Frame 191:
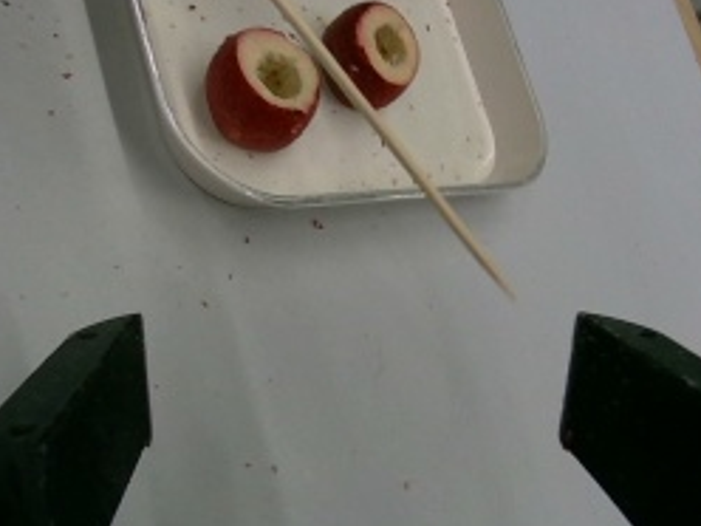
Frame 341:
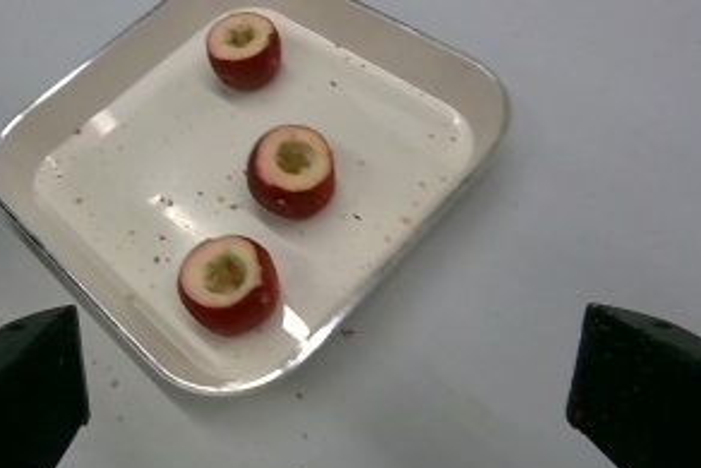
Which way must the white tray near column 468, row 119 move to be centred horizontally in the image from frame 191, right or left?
Left.
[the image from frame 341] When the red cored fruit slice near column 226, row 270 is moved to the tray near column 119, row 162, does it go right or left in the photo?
Left.
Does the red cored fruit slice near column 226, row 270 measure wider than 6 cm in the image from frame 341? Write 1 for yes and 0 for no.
0
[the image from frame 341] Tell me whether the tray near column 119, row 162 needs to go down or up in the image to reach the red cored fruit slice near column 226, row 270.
Down.
